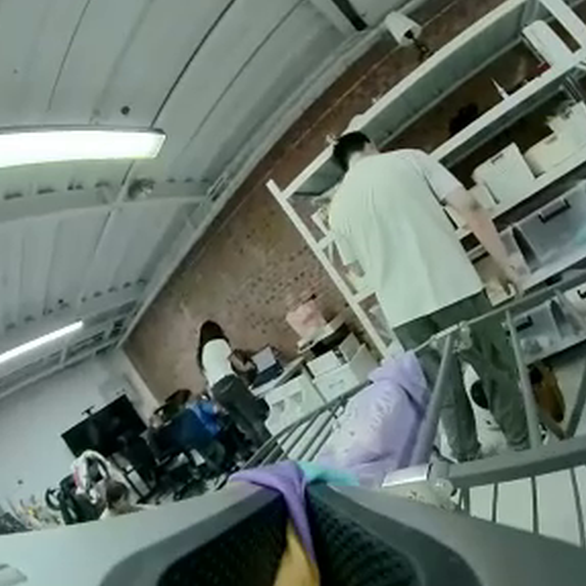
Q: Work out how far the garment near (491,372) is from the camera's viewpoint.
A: 0.620 m.
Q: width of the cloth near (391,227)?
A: 0.421 m.
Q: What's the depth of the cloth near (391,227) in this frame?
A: 1.021 m.
